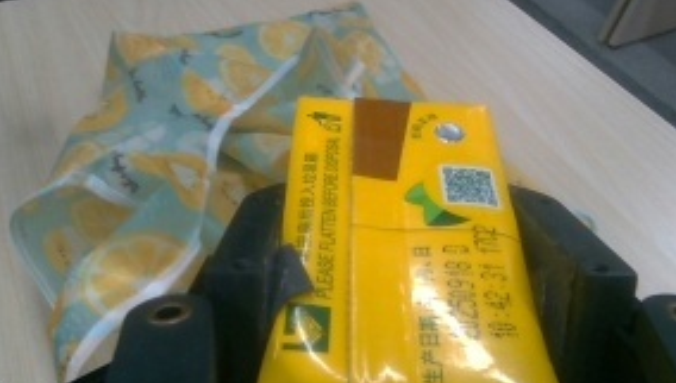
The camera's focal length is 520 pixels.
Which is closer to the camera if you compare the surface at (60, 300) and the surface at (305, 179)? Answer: surface at (305, 179)
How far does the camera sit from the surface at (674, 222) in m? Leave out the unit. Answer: 0.366
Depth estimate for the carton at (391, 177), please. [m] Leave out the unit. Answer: 0.093
